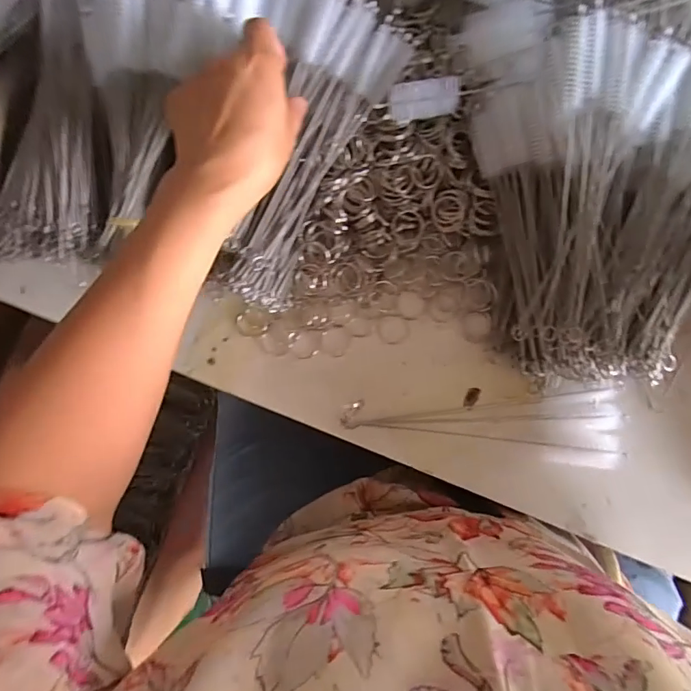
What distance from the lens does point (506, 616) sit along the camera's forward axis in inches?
8.23

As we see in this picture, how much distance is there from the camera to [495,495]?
1.201ft

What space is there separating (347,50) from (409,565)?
1.128ft

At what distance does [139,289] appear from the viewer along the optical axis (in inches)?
10.23

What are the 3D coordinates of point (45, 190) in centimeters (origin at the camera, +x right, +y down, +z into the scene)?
(-22.9, -11.8, 36.9)

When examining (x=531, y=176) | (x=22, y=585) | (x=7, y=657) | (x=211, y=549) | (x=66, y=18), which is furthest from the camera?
(x=211, y=549)

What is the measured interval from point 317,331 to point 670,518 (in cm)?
30.5

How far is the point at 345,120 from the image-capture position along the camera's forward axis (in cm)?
36.0

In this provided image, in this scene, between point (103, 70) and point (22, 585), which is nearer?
point (22, 585)

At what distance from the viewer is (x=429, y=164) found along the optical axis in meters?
0.374

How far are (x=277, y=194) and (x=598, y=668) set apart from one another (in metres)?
0.335

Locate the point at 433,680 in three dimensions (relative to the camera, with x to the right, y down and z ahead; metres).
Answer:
(0.033, 0.127, 0.183)

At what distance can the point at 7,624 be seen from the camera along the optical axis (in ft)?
0.611

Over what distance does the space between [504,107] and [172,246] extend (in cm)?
24.7

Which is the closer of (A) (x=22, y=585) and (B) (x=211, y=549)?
(A) (x=22, y=585)

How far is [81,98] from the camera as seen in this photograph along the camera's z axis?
373mm

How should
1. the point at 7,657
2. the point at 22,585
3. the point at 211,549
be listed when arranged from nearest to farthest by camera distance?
1. the point at 7,657
2. the point at 22,585
3. the point at 211,549

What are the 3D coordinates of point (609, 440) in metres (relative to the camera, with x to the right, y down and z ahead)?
(0.194, 0.070, 0.355)

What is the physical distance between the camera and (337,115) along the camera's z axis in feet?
1.179

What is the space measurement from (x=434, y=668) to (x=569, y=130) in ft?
1.015

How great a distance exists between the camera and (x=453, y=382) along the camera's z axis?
1.251 ft

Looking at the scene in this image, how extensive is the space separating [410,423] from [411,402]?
17 millimetres
